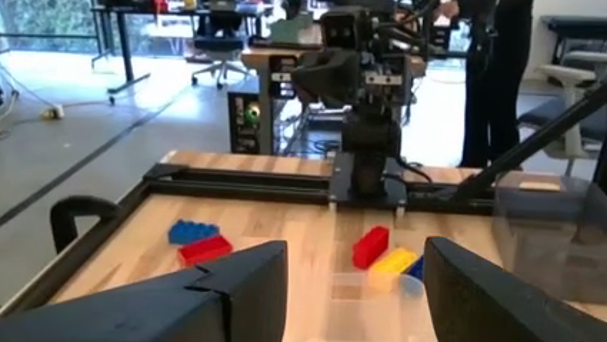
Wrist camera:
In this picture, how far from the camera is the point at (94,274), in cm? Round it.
59
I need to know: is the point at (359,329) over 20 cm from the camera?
yes
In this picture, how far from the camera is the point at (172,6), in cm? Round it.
399
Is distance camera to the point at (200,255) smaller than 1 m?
yes
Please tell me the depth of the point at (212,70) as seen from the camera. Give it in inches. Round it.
170
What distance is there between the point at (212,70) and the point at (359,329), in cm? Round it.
407
